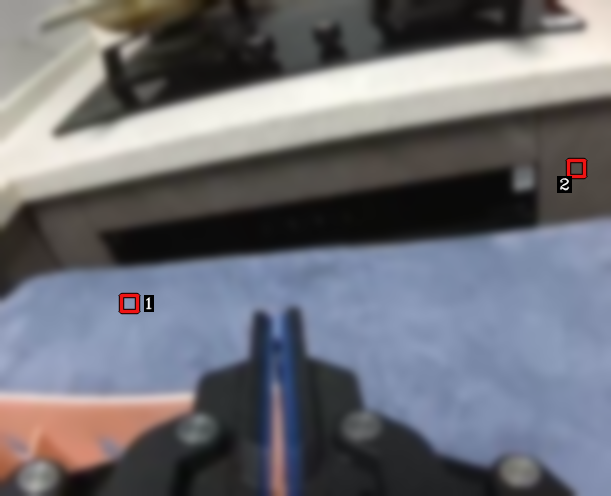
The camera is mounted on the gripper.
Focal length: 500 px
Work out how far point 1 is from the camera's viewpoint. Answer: Close to 44.0 cm.
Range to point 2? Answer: Maybe 55.1 cm.
